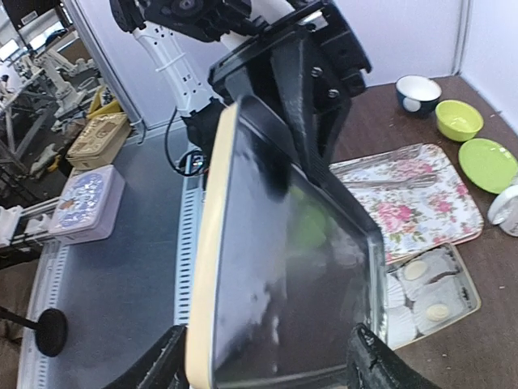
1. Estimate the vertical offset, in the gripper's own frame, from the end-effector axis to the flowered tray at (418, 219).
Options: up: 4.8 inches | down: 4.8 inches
down: 4.8 inches
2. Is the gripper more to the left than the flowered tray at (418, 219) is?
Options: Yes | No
Yes
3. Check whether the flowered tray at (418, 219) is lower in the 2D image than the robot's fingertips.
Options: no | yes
no
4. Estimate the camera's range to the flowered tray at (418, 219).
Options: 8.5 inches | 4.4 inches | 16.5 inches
16.5 inches
